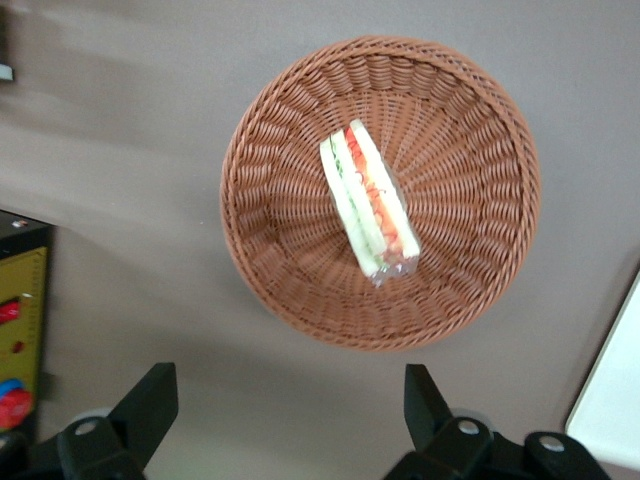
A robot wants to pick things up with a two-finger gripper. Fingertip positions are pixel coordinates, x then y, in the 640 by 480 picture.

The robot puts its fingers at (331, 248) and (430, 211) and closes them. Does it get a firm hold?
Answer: Yes

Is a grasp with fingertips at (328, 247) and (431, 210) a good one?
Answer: Yes

